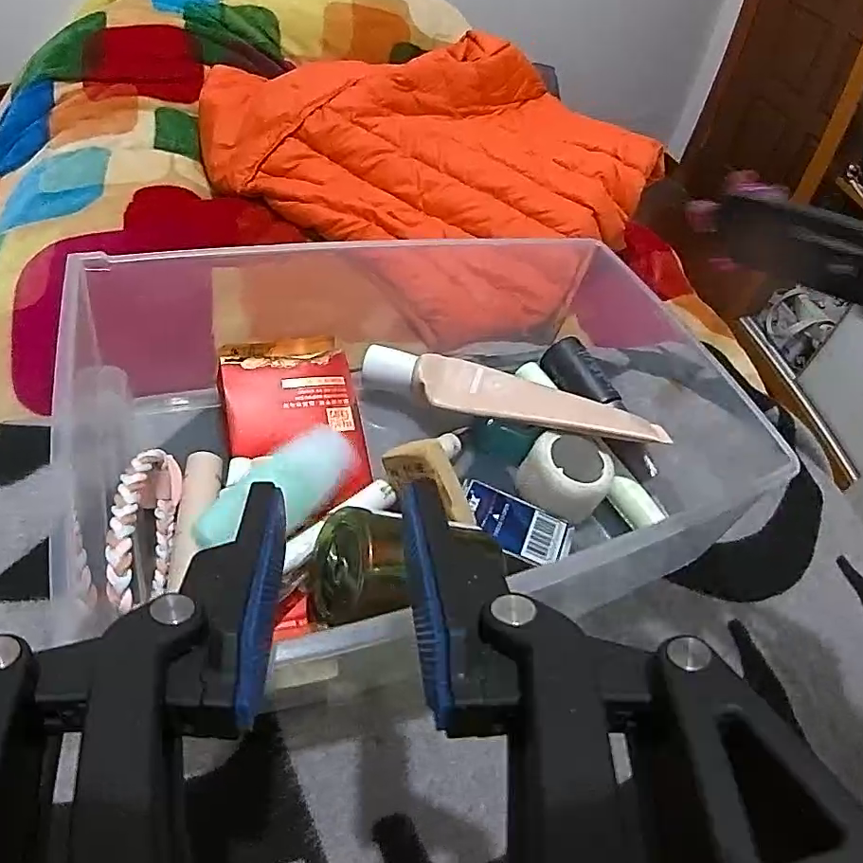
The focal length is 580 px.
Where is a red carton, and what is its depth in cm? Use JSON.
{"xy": [282, 388], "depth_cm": 23.4}
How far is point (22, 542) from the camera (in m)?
0.184
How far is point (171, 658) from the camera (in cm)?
7.0
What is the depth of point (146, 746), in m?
0.052
